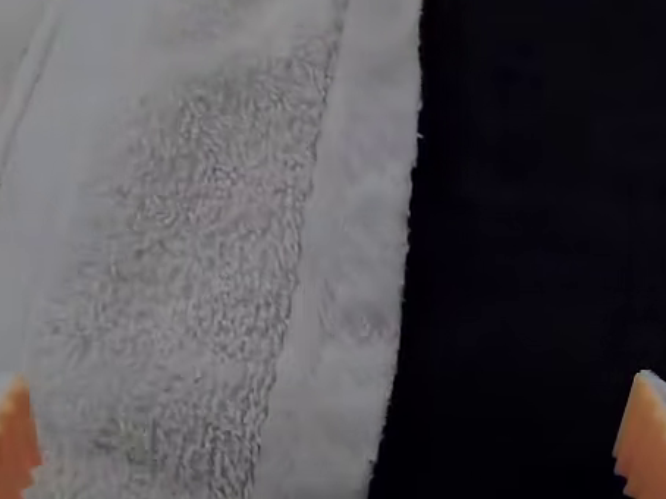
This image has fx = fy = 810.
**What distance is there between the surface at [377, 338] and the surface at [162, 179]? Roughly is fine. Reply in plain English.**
Between the surface at [377, 338] and the surface at [162, 179], the distance is 5cm.

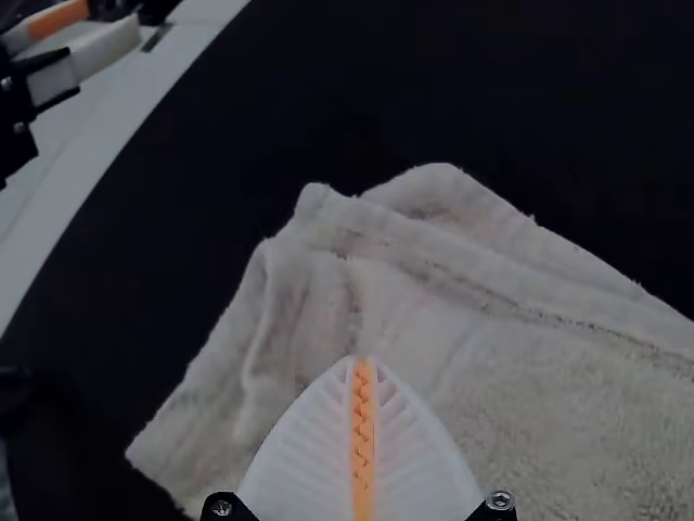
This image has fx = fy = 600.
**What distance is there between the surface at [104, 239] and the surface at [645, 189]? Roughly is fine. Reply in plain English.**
Between the surface at [104, 239] and the surface at [645, 189], the distance is 36cm.

